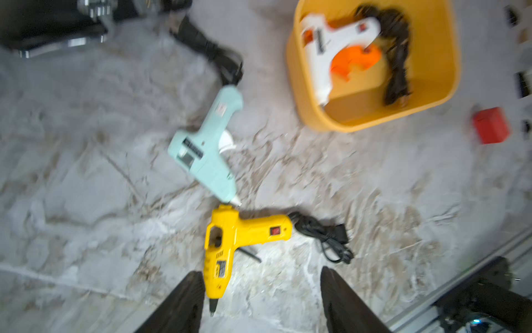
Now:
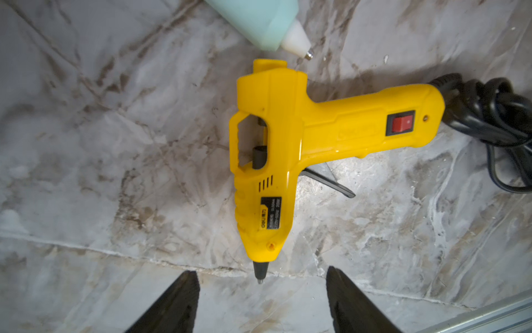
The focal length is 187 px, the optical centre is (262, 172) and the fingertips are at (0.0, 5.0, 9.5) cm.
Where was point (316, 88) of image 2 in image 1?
[245, 213]
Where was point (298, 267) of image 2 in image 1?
[235, 308]
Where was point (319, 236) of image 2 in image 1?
[248, 287]
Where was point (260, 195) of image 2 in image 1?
[216, 259]
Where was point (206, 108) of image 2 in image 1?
[196, 218]
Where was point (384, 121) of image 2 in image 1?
[268, 229]
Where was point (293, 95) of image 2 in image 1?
[233, 219]
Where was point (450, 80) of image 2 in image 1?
[295, 214]
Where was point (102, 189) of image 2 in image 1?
[133, 255]
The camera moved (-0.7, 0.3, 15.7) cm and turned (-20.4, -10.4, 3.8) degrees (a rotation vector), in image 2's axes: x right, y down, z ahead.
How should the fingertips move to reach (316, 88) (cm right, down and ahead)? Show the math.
Same point in image 1: (245, 213)
Lens distortion: small, but non-square pixels can throw off triangulation
Estimated depth ≈ 11.2 cm
Right of the camera ≈ 3.2 cm
Down from the camera ≈ -4.7 cm
From the fingertips = (right, down, depth) - fingertips = (3.2, -4.7, 11.2) - (0.0, 5.0, 9.5) = (3.2, -9.7, 1.7) cm
Would the fingertips close on that exact spot? no
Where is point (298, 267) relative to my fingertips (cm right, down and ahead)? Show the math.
Same point in image 1: (235, 308)
Lens distortion: small, but non-square pixels can throw off triangulation
Estimated depth ≈ 15.8 cm
Right of the camera ≈ 3.0 cm
Down from the camera ≈ 7.4 cm
From the fingertips = (right, down, depth) - fingertips = (3.0, 7.4, 15.8) - (0.0, 5.0, 9.5) = (3.0, 2.4, 6.3) cm
Would the fingertips close on that exact spot? no
